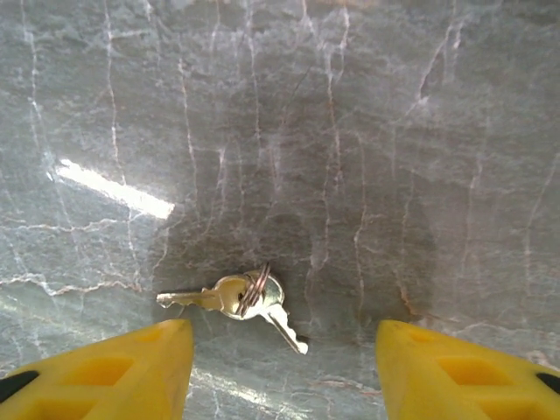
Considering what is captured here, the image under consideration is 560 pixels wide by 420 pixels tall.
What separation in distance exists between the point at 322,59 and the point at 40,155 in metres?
0.074

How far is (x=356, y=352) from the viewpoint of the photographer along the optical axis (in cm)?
9.9

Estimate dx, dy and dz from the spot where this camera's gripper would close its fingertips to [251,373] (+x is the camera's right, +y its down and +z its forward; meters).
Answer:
(-0.010, 0.015, 0.010)

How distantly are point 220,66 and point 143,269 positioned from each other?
58 millimetres

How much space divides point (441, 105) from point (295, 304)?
63mm

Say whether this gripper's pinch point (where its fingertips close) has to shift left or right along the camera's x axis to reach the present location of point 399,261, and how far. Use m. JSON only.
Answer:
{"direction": "right", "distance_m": 0.030}

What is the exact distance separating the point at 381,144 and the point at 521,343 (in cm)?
7.1

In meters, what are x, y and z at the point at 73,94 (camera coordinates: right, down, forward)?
(-0.050, -0.027, 0.081)

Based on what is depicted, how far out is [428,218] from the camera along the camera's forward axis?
3.38 inches

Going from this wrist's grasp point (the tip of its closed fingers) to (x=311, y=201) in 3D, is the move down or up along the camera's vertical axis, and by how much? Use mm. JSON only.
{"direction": "up", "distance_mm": 37}

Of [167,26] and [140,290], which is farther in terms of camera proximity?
[140,290]

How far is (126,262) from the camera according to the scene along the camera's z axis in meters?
0.094

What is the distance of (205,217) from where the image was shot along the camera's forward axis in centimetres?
8.9

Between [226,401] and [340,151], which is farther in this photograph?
[226,401]

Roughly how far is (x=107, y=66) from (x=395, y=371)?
98 mm

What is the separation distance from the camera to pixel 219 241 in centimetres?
9.1

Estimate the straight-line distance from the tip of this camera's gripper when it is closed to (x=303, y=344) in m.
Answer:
0.009

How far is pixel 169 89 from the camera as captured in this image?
0.080m

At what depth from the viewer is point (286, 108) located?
80mm

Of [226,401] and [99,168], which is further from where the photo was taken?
[226,401]

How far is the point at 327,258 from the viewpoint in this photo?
91 millimetres

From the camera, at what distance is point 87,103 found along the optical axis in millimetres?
82

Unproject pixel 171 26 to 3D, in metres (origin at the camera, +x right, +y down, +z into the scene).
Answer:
(-0.025, -0.040, 0.076)

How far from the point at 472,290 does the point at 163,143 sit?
0.293ft

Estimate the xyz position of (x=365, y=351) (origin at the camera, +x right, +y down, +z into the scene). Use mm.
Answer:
(24, 42, 99)
